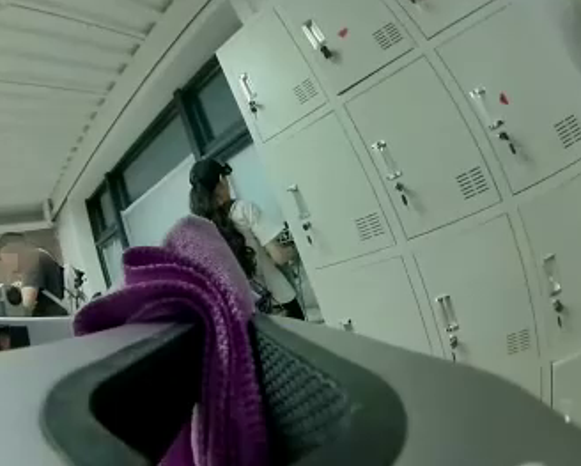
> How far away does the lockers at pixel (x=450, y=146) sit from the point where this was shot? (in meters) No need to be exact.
0.64 meters
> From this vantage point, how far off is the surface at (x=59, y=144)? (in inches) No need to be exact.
85 inches
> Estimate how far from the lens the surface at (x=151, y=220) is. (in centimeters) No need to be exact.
261 centimeters
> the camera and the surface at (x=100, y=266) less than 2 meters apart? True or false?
False
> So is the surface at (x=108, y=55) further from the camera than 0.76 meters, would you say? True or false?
True
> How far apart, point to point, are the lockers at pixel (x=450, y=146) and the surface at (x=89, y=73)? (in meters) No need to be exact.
2.51 meters
